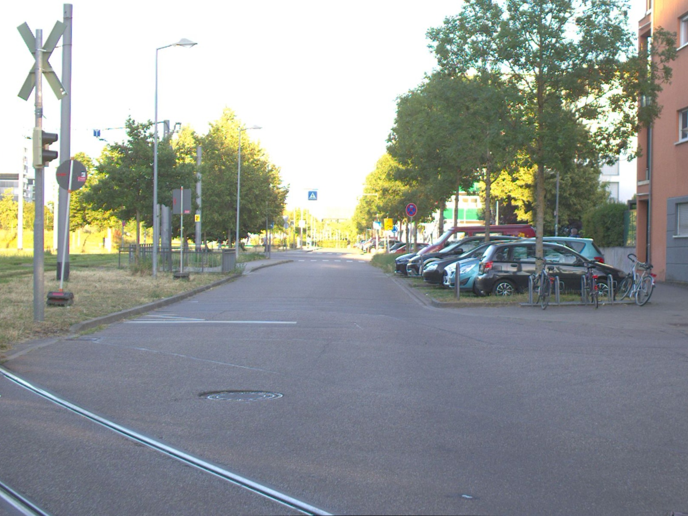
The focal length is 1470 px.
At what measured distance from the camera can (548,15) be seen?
32.6m

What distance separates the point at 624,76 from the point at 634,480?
2390cm

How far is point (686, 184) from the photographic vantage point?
148 feet

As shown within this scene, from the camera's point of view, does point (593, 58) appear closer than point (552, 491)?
No

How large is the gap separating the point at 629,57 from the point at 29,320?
51.0ft

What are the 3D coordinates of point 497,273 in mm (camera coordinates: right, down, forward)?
(3846, 376, 36852)

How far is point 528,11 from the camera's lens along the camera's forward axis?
3286 cm

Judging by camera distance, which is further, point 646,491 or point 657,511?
point 646,491

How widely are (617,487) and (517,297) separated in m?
25.2

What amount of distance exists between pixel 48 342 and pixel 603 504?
38.8 feet

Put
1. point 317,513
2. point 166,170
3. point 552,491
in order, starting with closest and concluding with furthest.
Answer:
point 317,513, point 552,491, point 166,170

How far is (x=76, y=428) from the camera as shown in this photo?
11216 millimetres

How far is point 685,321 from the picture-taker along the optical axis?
93.4ft

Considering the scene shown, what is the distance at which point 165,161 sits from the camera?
47785mm

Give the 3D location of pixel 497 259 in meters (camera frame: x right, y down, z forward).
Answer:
(3.87, 0.03, 37.05)

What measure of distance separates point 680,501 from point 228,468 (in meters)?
2.90

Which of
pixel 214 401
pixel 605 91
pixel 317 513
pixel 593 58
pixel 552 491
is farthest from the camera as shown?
pixel 593 58

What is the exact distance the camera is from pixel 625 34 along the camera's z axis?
3322 cm

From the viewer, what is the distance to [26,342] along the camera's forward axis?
737 inches

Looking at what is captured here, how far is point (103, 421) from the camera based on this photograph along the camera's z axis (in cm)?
1185

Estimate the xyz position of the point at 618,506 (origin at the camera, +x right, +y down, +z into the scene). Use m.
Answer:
(1.63, 1.47, 8.73)

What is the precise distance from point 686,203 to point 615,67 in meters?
13.3

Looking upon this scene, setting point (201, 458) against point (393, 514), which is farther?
point (201, 458)
